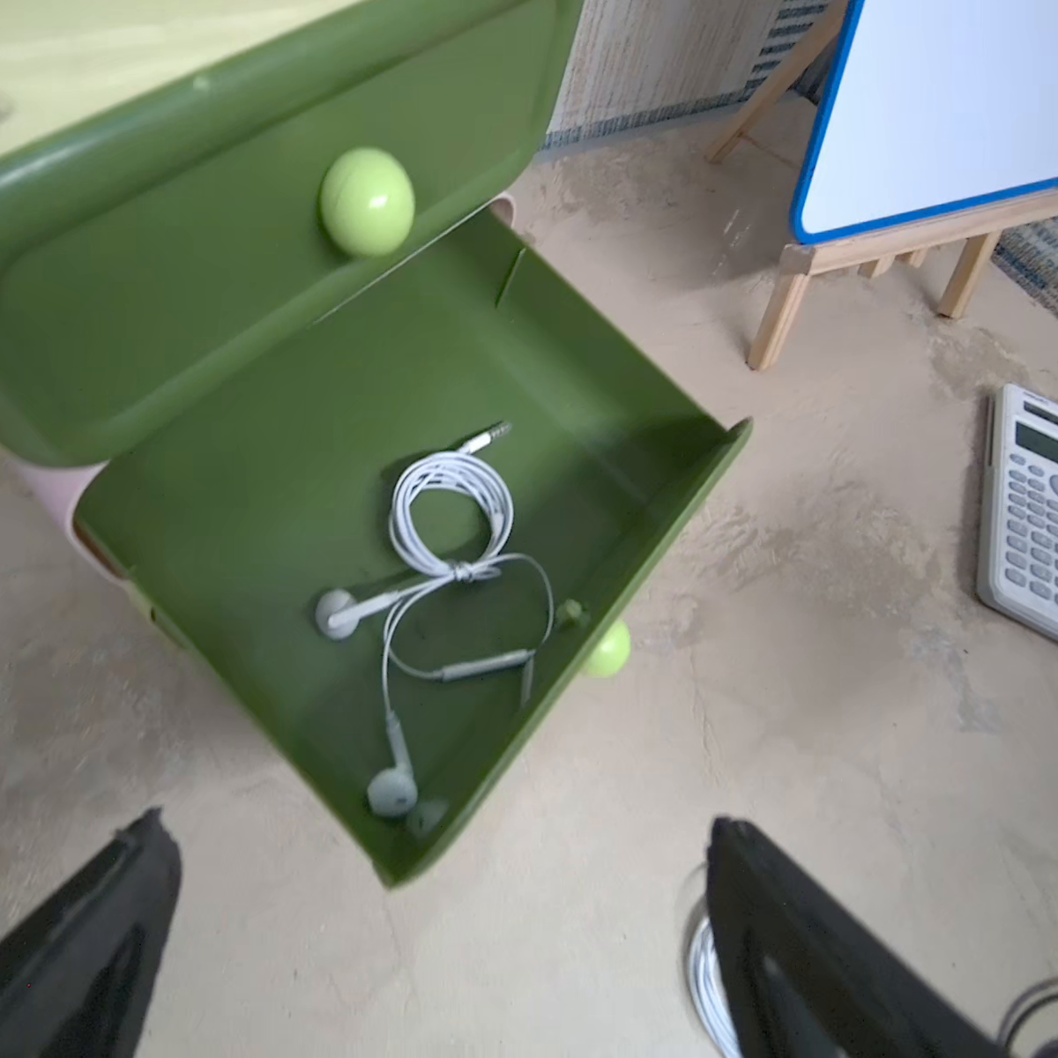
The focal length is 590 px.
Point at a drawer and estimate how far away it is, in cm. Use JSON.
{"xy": [101, 273], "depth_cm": 11.2}
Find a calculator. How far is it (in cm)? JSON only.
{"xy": [1054, 578], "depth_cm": 33.9}
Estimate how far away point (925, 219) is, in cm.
34.4
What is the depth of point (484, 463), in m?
0.244
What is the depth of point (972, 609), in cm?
34.2
